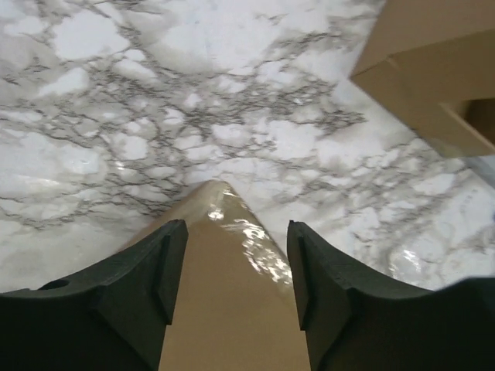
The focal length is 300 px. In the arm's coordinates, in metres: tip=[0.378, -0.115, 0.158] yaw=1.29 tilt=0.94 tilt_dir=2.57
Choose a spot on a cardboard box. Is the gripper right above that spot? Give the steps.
Cardboard box: pixel (425, 65)
Going straight down, the gripper lands at: (187, 210)
Error right in the image ≈ 0.199 m
Error up in the image ≈ 0.132 m
Image right, in the arm's axes = (cos(yaw), sin(yaw)) = (cos(1.29), sin(1.29)) = (0.277, 0.961)
Image up, in the arm's axes = (-sin(yaw), cos(yaw)) = (-0.961, 0.277)
Move = error right × image right + error up × image up = 0.199 × (0.277, 0.961) + 0.132 × (-0.961, 0.277) = (-0.072, 0.228) m
Target = tip + move = (0.378, -0.115) + (-0.072, 0.228) = (0.306, 0.113) m
Distance to move = √((-0.072)² + 0.228²) = 0.239 m
Lined up (within 0.02 m)? 0.239 ≥ 0.02, so no
